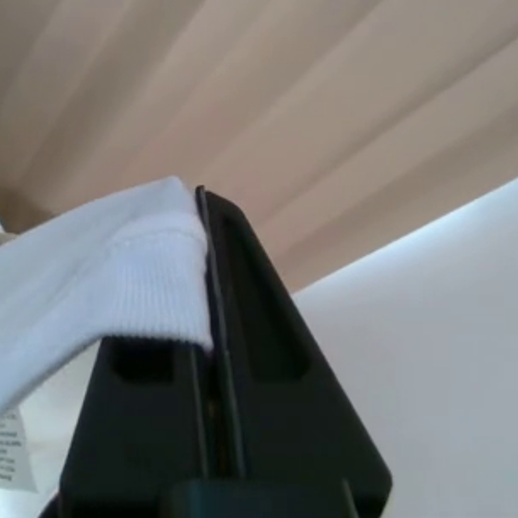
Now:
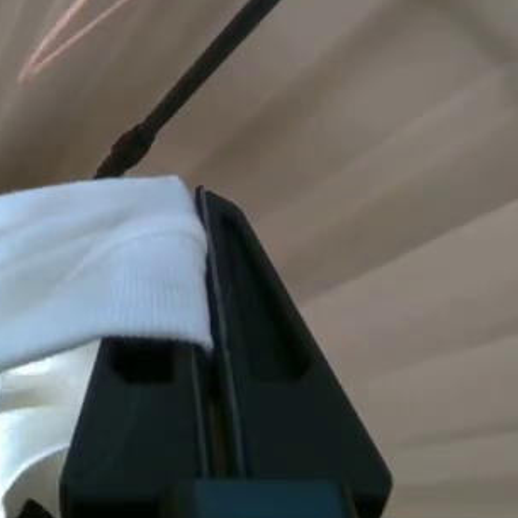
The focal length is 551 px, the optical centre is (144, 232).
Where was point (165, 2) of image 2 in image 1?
out of view
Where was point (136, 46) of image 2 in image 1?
out of view
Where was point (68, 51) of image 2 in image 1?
out of view
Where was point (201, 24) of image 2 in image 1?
out of view
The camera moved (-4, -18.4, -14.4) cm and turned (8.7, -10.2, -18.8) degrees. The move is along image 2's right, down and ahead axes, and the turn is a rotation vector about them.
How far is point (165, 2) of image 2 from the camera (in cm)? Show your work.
Same point in image 1: out of view, so can't triangulate
Estimated depth ≈ 80.0 cm
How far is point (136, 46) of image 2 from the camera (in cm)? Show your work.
Same point in image 1: out of view, so can't triangulate
Estimated depth ≈ 88.4 cm
